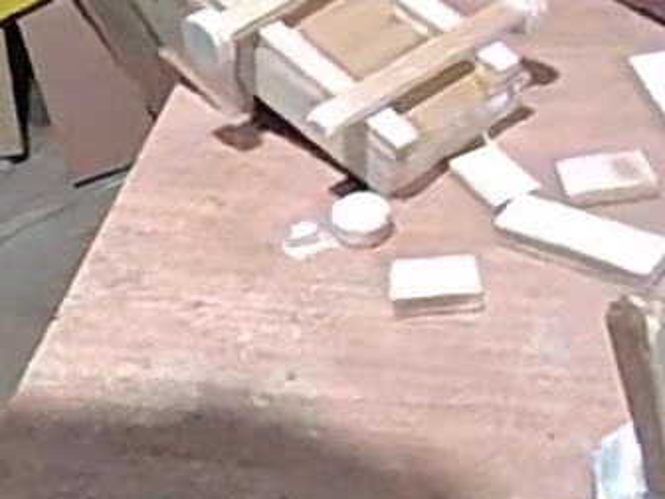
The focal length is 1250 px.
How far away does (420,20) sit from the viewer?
0.67m

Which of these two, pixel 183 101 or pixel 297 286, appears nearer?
pixel 297 286

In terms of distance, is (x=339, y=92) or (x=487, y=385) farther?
(x=339, y=92)

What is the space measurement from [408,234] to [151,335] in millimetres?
136

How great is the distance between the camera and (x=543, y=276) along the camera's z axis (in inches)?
23.00

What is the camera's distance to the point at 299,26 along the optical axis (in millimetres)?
664

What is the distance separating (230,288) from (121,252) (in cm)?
6.2

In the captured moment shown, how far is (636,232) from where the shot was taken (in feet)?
1.92

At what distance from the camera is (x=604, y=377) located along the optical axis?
0.53 m

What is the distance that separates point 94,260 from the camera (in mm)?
622

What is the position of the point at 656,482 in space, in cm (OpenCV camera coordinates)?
(8.5, 6.1, 33.5)

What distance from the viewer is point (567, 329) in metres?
0.56

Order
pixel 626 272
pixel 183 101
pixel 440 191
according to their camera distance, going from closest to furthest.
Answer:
pixel 626 272
pixel 440 191
pixel 183 101

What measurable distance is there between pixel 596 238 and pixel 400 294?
9.4 centimetres

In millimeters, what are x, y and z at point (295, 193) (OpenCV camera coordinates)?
(-19, -30, 658)

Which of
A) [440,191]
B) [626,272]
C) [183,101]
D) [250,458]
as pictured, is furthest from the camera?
[183,101]

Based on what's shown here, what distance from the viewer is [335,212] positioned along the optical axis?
0.63m

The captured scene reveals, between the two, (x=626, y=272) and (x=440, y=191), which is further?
(x=440, y=191)

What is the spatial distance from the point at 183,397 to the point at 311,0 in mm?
243

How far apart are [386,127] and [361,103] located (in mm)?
19

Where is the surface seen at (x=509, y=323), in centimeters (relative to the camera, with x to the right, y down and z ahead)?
(7.9, 3.3, 56.6)

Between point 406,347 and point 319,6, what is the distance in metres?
0.21

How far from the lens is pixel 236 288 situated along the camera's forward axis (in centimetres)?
60.3
